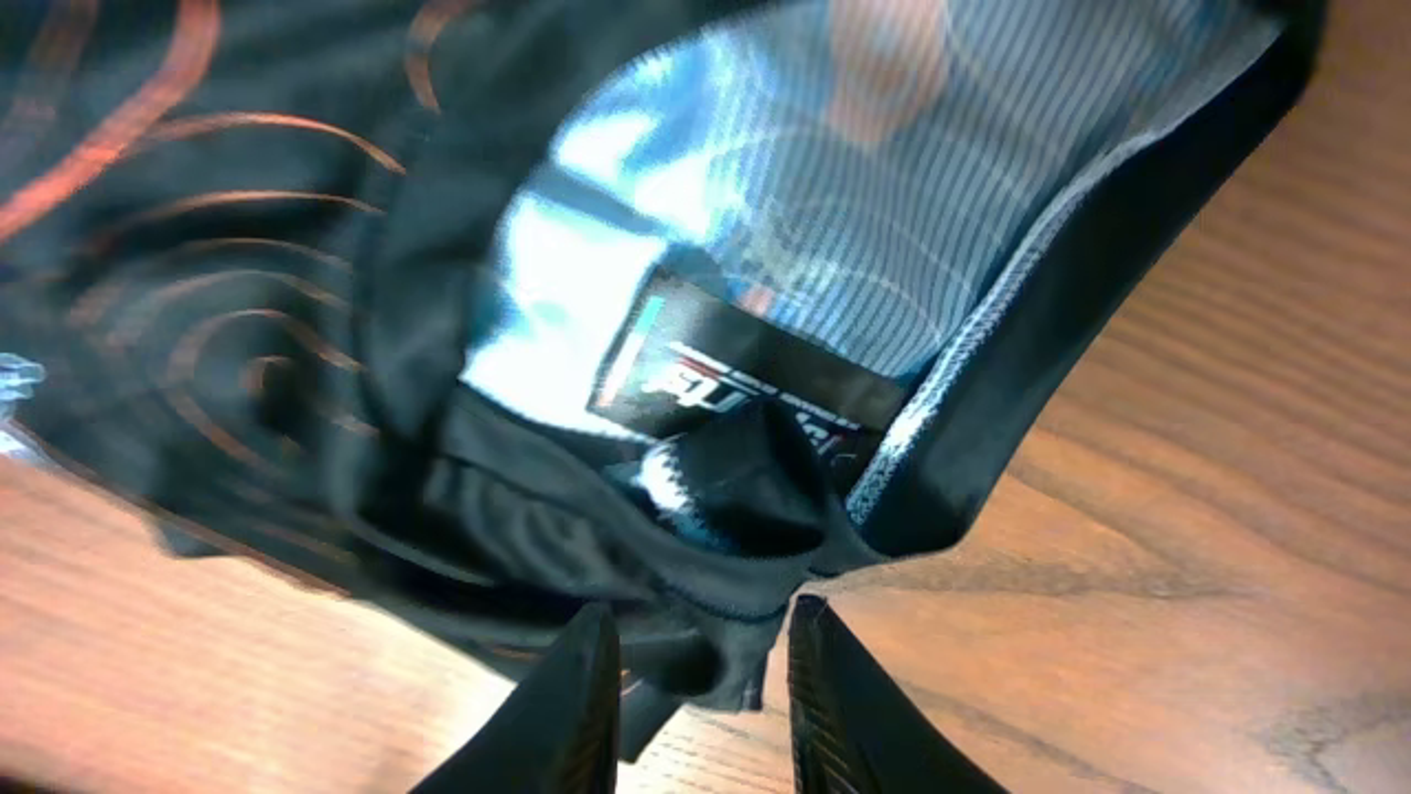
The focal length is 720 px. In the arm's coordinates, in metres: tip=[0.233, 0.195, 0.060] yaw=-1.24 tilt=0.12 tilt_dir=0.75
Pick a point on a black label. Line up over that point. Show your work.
Black label: pixel (702, 360)
Going straight down, the gripper lands at: (708, 530)
Offset right in the picture ≈ -0.002 m
Offset up in the picture ≈ 0.029 m
Picture right, in the arm's axes = (cos(yaw), sin(yaw)) = (cos(-1.24), sin(-1.24)) = (0.325, -0.946)
Picture up, in the arm's axes = (-sin(yaw), cos(yaw)) = (0.946, 0.325)
Move = offset right × picture right + offset up × picture up = -0.002 × (0.325, -0.946) + 0.029 × (0.946, 0.325) = (0.027, 0.011) m
Goal = tip + move = (0.233, 0.195) + (0.027, 0.011) = (0.260, 0.206) m
Distance to move = √(0.027² + 0.011²) = 0.029 m
Lined up before moving (within 0.02 m)? 0.029 ≥ 0.02, so no
